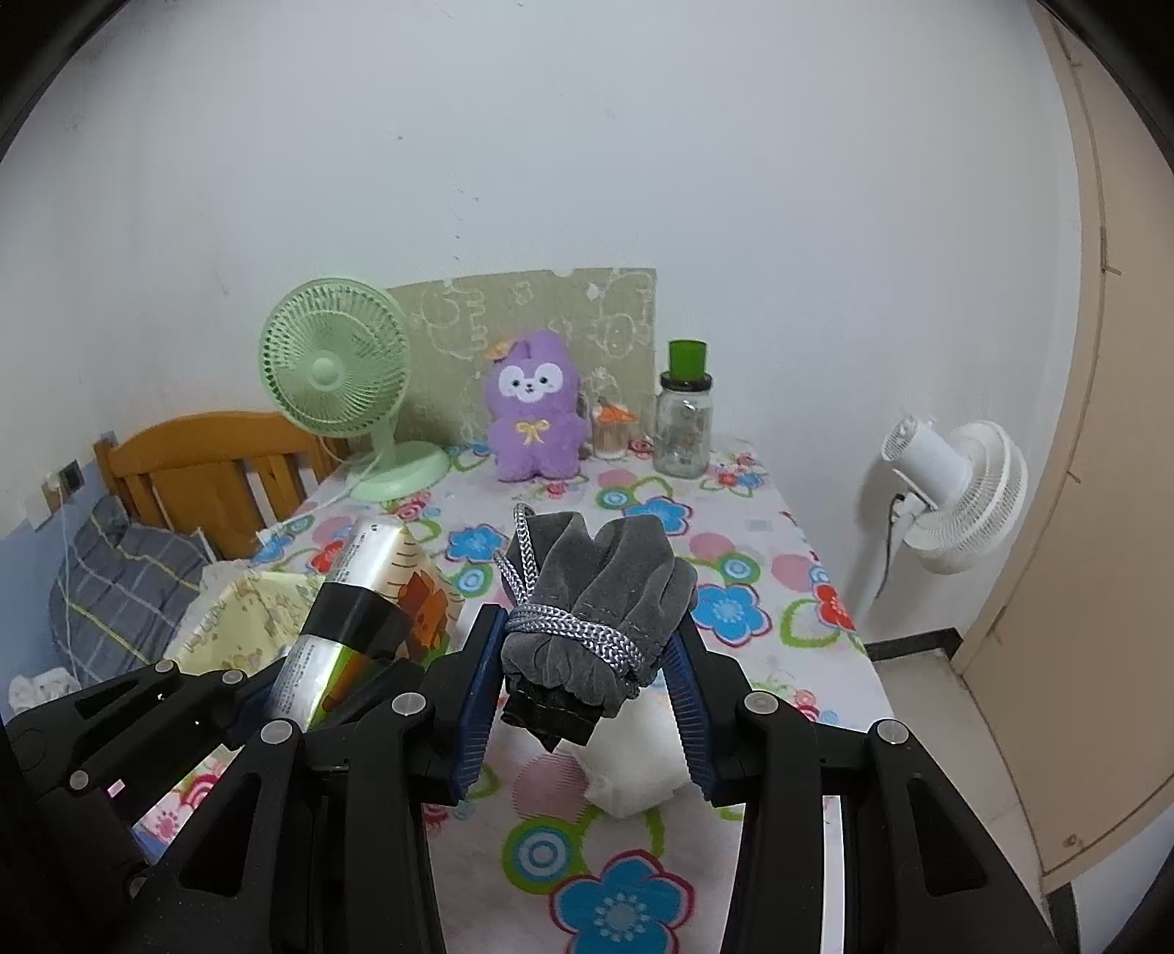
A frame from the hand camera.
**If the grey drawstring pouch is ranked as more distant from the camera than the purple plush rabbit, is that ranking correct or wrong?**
wrong

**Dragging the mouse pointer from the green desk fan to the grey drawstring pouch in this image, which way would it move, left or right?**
right

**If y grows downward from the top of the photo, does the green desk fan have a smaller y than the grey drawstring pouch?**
yes

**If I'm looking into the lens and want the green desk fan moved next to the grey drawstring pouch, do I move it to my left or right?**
left

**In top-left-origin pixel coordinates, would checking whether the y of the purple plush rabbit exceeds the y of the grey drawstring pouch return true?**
no

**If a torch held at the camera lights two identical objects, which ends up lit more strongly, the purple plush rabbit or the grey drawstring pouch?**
the grey drawstring pouch

